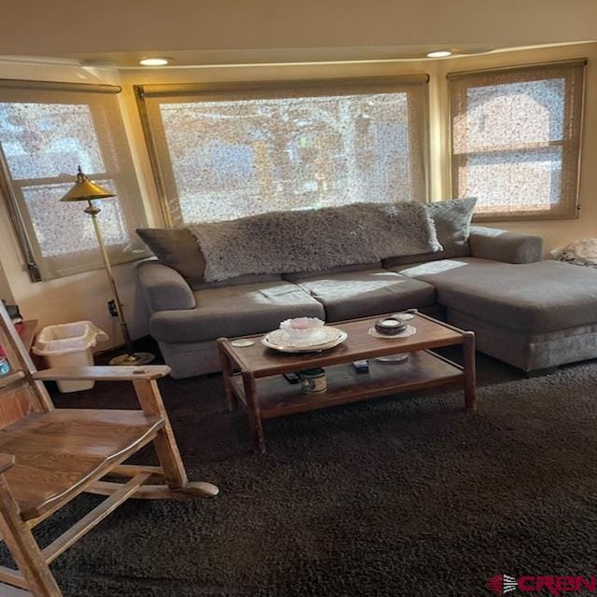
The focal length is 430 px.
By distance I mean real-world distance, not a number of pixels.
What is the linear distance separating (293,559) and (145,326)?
8.16ft

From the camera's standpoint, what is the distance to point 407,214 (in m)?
3.40

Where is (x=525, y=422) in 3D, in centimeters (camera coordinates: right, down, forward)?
(101, 55, 191)

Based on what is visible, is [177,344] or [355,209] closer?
[177,344]

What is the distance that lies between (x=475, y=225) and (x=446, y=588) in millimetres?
3223

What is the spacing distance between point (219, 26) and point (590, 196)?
9.93 ft

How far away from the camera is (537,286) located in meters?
2.38

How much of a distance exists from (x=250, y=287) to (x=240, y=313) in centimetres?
54

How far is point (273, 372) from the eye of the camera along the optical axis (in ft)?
5.80

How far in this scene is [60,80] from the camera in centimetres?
283

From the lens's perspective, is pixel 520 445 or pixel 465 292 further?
pixel 465 292

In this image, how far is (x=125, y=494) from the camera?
148cm

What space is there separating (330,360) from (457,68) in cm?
302

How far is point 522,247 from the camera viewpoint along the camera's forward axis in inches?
119

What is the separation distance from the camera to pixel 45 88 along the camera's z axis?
9.01 feet

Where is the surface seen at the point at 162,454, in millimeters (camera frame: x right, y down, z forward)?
(-495, 569, 1567)

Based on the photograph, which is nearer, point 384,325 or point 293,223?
point 384,325

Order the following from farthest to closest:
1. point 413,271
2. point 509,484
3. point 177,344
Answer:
point 413,271
point 177,344
point 509,484

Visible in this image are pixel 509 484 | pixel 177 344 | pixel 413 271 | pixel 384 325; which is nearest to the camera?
pixel 509 484

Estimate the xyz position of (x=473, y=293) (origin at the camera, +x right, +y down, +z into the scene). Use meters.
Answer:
(1.01, -0.03, 2.49)

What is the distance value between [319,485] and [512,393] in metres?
1.14

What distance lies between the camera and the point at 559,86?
3.32 m

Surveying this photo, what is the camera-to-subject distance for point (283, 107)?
11.4ft
